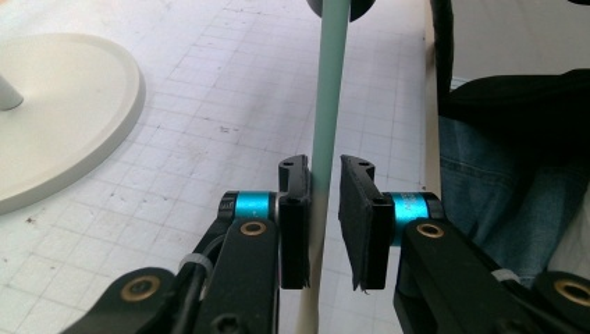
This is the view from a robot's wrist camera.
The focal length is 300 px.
Which is closer to where the photo was taken from, the spot at (96, 198) or the spot at (14, 287)?
spot at (14, 287)
In this picture, how far from the camera is the spot at (564, 256) (mm)?
244
Which of the spot at (341, 34) or the spot at (349, 82) is the shorter distance from the camera?
spot at (341, 34)
What's the spatial distance between the spot at (349, 82) and the spot at (564, 256) (mm)?
230
How far is it from the spot at (297, 199) over to the spot at (77, 91) (mm)?
274
